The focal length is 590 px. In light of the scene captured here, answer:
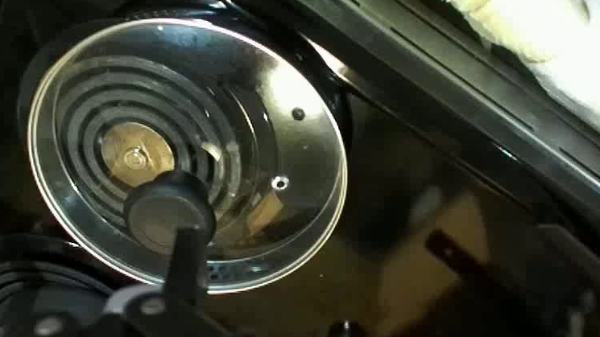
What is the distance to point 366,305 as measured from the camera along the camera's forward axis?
47.8 centimetres

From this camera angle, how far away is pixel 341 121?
1.269 feet

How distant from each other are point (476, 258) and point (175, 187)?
0.763 feet

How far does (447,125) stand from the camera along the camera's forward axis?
37.3 cm

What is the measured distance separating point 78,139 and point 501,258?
0.311 meters

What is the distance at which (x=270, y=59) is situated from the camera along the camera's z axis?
0.335 metres

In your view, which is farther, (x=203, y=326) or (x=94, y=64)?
(x=94, y=64)

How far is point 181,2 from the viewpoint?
35.3 cm

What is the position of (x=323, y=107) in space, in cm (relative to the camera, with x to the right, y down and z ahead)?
(1.3, -3.5, 34.4)

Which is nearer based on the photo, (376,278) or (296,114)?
(296,114)

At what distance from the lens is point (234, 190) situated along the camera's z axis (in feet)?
1.348

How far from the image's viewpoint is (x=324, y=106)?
0.343 m

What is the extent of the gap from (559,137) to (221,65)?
0.253 m

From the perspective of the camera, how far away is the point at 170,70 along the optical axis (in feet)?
1.194

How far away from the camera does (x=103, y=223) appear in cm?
42.5

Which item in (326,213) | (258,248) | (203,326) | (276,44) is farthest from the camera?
(258,248)

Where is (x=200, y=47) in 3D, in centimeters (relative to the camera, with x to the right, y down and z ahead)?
(-5.9, -7.2, 34.8)

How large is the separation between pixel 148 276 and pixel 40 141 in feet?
0.405

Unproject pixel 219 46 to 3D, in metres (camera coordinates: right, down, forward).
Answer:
(-0.047, -0.071, 0.343)

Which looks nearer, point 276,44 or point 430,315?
point 276,44

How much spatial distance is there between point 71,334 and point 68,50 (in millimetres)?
296

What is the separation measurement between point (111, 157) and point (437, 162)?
22.3 cm

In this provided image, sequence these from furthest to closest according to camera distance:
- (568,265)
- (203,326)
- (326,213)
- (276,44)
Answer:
(326,213)
(276,44)
(568,265)
(203,326)
